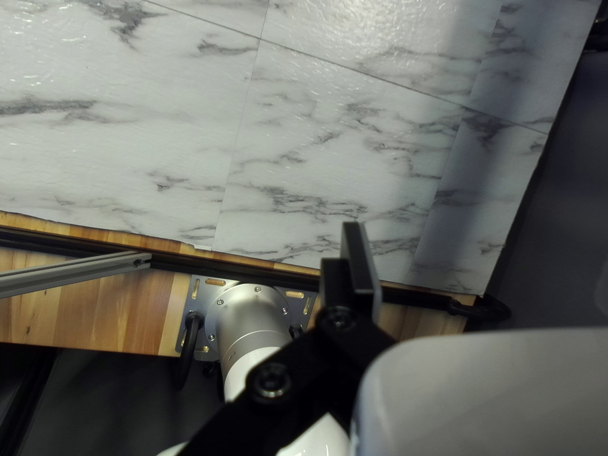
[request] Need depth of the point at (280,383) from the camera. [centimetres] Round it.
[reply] 9 cm
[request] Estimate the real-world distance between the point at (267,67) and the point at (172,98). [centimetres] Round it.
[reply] 12 cm
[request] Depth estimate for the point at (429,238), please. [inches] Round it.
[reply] 27 in
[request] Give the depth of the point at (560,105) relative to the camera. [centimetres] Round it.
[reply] 68 cm
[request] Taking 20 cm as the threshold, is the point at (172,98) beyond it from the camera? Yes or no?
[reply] Yes
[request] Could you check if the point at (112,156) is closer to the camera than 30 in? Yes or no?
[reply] Yes
